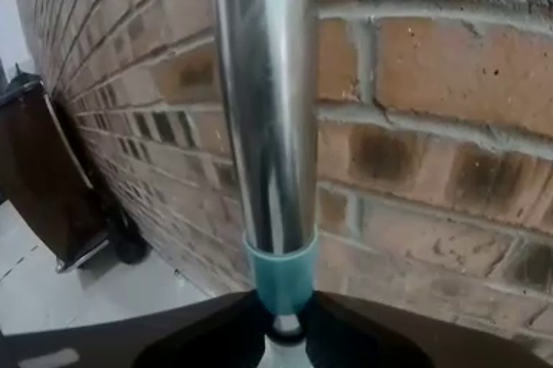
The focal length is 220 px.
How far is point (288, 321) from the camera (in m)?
0.095
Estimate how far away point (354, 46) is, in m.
0.105
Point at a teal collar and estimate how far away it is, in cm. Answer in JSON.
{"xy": [281, 275], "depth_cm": 8.2}
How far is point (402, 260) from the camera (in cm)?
17.5
